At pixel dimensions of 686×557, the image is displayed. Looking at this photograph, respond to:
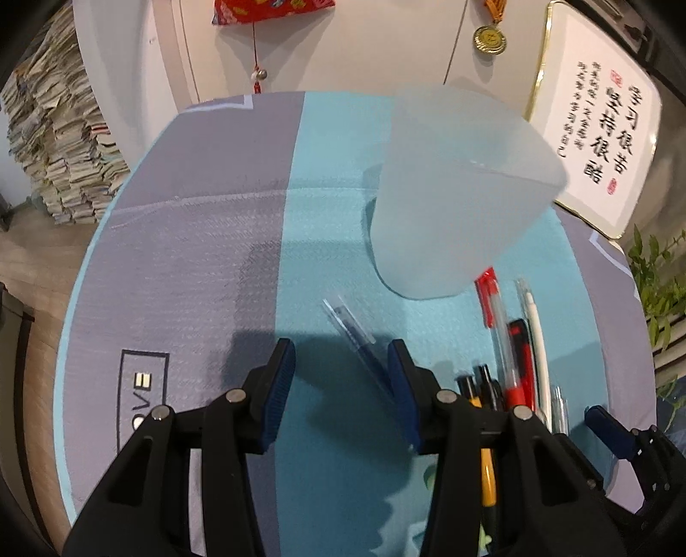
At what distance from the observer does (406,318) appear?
14.0 cm

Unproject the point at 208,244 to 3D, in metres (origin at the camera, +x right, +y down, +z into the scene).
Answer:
(-0.087, -0.022, 0.151)

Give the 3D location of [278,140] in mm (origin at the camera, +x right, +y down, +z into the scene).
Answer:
(-59, -124, 205)

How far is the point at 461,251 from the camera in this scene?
10.0 centimetres

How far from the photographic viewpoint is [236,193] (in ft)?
0.566

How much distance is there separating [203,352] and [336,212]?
0.119 metres

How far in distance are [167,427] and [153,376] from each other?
0.079 metres

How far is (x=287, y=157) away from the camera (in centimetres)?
19.5

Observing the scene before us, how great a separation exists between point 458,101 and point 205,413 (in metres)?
0.150

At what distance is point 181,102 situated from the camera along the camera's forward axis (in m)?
0.377

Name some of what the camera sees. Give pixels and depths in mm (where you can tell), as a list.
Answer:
- blue-ink clear pen (360,339)
- counter (206,223): 159 mm

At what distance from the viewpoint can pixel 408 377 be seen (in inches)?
3.43

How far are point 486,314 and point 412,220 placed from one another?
0.279 ft

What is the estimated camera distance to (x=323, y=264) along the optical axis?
0.151 meters

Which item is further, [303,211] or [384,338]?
[303,211]

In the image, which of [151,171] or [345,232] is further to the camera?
[151,171]

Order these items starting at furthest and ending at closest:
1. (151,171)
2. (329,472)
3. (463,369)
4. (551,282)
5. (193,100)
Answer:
(193,100), (151,171), (551,282), (463,369), (329,472)

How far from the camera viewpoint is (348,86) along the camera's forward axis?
16.55 inches
